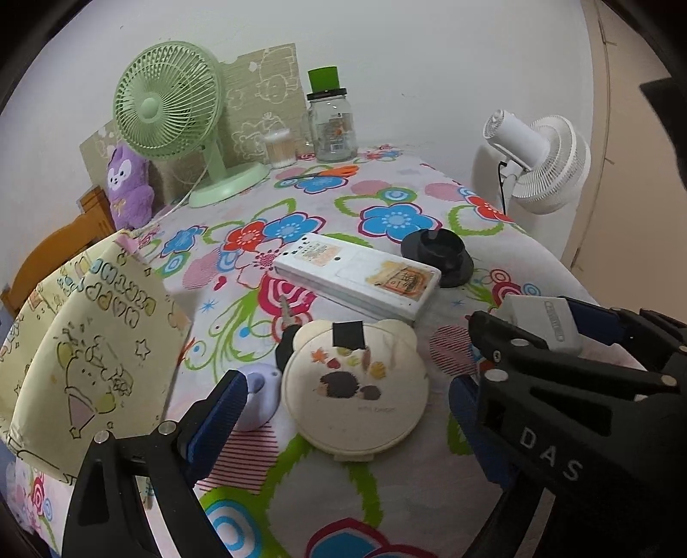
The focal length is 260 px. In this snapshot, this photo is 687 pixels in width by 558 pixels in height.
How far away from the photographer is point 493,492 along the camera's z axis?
8.5cm

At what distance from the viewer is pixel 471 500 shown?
85 mm

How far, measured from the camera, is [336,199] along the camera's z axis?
316 mm

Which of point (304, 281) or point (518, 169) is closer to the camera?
point (304, 281)

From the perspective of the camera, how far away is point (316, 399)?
0.12 metres

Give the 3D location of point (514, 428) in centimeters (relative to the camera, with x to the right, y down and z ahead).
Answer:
(4.6, 3.5, 5.5)

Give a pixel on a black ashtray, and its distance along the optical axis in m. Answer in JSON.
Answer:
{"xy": [438, 253], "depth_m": 0.186}

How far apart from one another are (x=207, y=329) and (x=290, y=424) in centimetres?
10.8

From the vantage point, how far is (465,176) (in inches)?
26.13

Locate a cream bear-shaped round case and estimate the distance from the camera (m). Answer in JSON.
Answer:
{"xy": [357, 386], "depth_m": 0.127}

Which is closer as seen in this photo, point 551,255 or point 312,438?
point 312,438

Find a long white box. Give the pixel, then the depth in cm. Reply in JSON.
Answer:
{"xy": [357, 275], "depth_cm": 17.4}

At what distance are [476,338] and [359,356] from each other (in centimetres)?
6.2

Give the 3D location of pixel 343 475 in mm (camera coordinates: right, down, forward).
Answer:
(-1, 83, 106)

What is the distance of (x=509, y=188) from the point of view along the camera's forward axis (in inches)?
21.07

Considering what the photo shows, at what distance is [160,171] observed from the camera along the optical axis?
0.47 meters

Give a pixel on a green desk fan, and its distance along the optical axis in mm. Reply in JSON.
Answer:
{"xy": [172, 112], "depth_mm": 251}

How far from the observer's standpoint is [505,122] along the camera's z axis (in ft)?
1.33

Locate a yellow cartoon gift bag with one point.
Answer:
(82,344)

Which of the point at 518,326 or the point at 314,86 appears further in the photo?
the point at 314,86

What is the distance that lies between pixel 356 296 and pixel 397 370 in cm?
5.7

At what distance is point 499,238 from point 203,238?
340 millimetres
